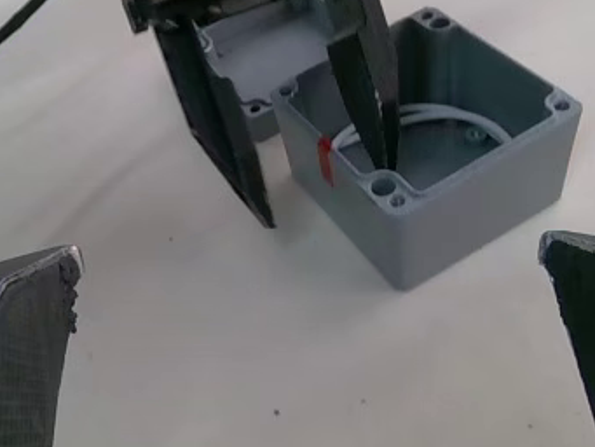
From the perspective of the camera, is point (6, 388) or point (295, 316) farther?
point (295, 316)

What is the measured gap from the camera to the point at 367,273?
9.30 inches

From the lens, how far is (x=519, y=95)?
237mm

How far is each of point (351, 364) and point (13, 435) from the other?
0.497 ft

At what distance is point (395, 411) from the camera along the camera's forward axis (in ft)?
0.666

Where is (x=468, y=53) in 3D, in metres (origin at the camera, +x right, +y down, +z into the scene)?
(0.060, -0.060, 0.248)

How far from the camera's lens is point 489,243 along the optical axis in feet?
0.774

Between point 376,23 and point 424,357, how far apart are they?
108mm

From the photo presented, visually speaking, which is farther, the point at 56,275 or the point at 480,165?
the point at 480,165

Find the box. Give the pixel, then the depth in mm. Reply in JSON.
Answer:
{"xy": [437, 142], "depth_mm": 261}

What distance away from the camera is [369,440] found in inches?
7.79

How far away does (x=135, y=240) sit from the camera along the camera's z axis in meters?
0.263

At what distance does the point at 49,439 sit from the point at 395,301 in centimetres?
15.6

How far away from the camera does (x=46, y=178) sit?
29.7 centimetres

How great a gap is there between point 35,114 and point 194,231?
127 mm

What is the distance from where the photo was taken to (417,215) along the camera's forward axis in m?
0.205

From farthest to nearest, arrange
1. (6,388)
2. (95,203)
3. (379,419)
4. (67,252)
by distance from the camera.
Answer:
(95,203) > (379,419) > (67,252) > (6,388)

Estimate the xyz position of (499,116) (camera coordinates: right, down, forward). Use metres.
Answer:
(0.071, -0.038, 0.248)
